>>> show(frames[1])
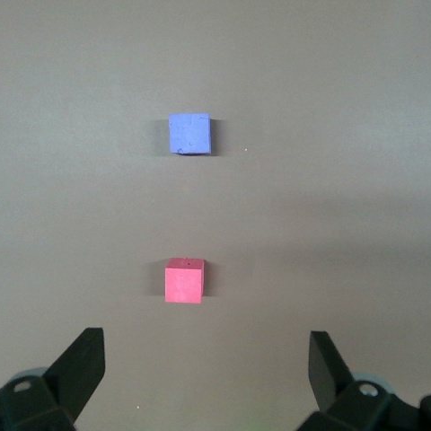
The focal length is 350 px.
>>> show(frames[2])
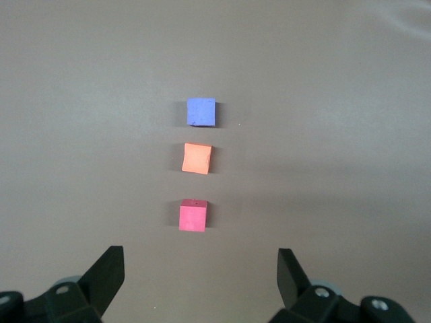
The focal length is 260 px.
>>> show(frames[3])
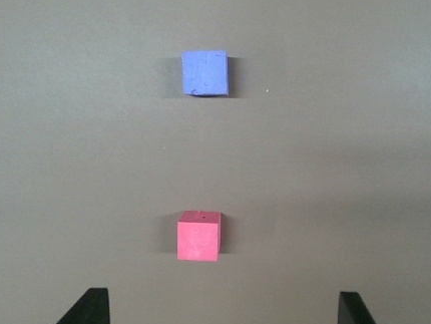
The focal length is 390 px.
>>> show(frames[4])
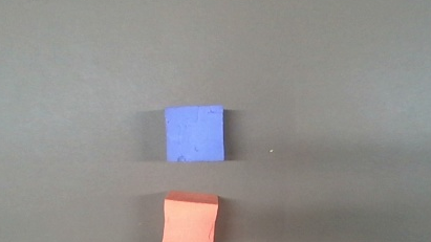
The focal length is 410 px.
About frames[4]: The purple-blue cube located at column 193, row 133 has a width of 6.1 centimetres.
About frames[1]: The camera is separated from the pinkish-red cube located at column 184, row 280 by 57.2 centimetres.
